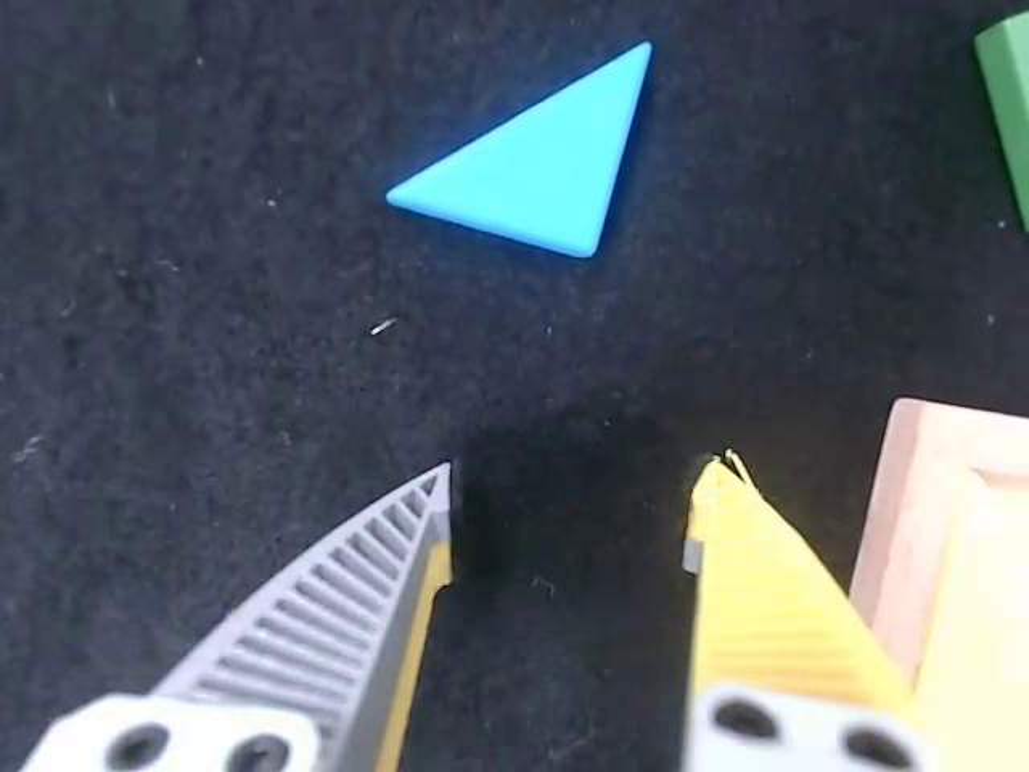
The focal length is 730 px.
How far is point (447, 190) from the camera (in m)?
0.116
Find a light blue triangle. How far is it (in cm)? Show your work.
Pixel: (539, 161)
Edge pixels: (516, 116), (594, 251)
Apparent span = sqrt((594 - 516)**2 + (251 - 116)**2) = 156 px
Physical span ~ 2.5 cm
Distance = focal length * physical span / apparent span = 730 * 2.5 / 156 = 11.7 cm
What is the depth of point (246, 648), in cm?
8.7
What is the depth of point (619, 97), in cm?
11.7
